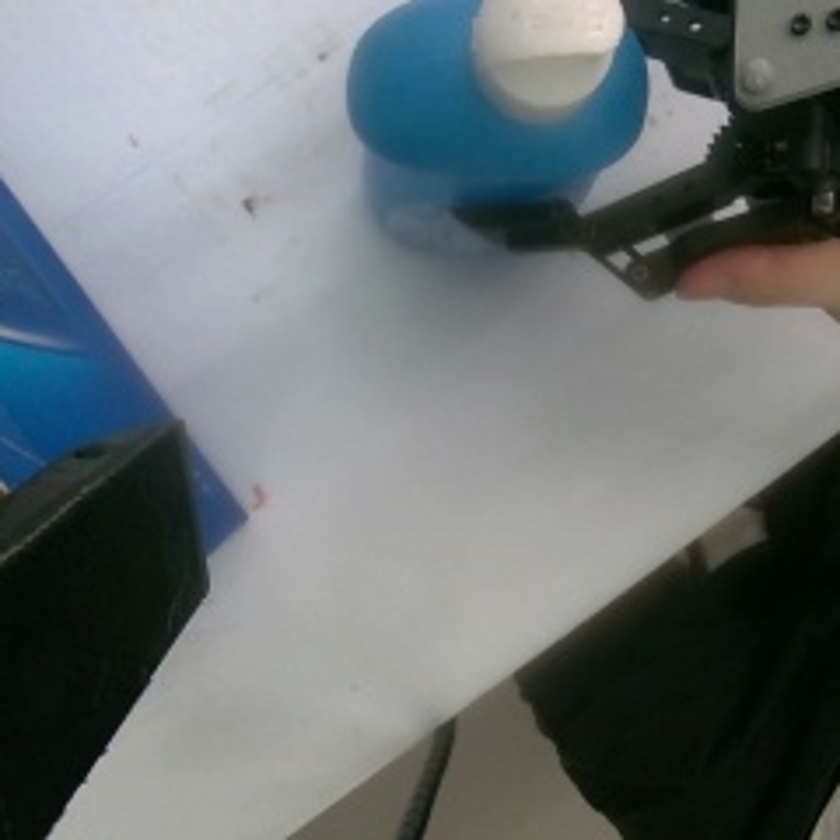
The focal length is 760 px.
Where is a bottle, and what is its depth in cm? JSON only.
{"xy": [495, 82], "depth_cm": 18.1}
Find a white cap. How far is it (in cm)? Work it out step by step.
Location: (544, 43)
Endpoints: (477, 61), (610, 61)
Size in pixels = 610 − 477 = 133 px
Physical size ≈ 3.1 cm
Distance from the camera = focal length × physical size ÷ size in pixels = 760 × 3.1 ÷ 133 = 17.7 cm
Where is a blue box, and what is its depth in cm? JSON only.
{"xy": [8, 362], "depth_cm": 23.4}
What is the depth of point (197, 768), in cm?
36.7
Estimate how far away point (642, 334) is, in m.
0.377
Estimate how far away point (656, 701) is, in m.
0.518
